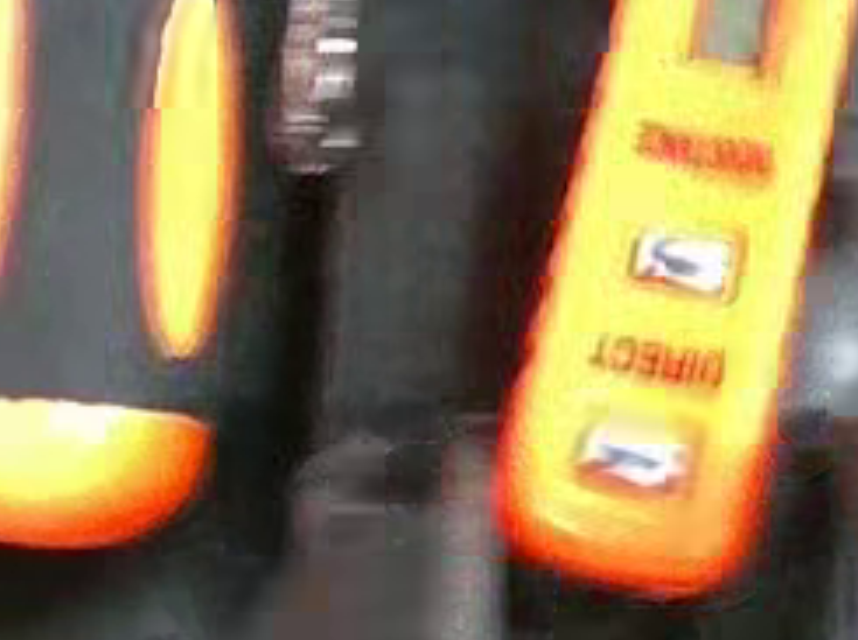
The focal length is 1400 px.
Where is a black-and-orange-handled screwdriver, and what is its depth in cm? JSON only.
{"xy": [64, 180], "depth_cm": 10.3}
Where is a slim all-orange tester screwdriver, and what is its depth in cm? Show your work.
Pixel: (691, 124)
Opposite edges: (612, 40), (846, 87)
Span in pixels = √((846 - 612)² + (87 - 40)²) = 239 px
Actual span ≈ 1.6 cm
Distance = focal length × actual span / span in pixels = 1400 × 1.6 / 239 = 9.4 cm
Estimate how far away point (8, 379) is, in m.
0.10
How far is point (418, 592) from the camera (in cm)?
7.1
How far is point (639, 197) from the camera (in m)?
0.09
